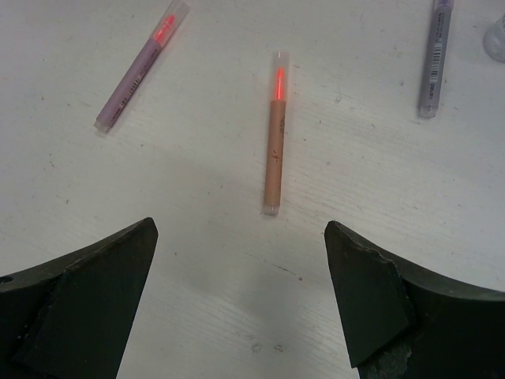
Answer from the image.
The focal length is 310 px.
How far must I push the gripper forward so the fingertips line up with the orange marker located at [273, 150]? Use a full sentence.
In the gripper's forward direction, the gap from the tips to the orange marker located at [273, 150] measures 81 millimetres.
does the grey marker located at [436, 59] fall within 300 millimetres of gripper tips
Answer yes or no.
yes
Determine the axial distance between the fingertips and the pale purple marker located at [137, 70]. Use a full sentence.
The approach depth from the fingertips to the pale purple marker located at [137, 70] is about 141 millimetres.
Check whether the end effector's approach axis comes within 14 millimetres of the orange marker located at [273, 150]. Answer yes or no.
no
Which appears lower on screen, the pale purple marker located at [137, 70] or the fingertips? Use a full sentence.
In the shot, the fingertips appear lower than the pale purple marker located at [137, 70].
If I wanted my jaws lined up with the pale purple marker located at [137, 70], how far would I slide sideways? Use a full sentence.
The off-center distance of the pale purple marker located at [137, 70] from the gripper centerline is 83 millimetres to the left.
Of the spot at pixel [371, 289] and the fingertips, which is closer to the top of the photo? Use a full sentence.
The fingertips are closer to the top edge than the spot at pixel [371, 289].
